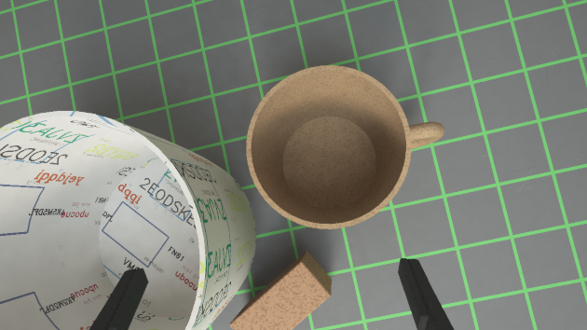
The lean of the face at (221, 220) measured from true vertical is 0 deg.
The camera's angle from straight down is 9 deg.
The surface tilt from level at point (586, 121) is 0 deg.
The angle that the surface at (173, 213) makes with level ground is 0 deg.
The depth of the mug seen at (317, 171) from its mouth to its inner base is 3.4 inches.
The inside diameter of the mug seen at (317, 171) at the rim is 3.6 inches.
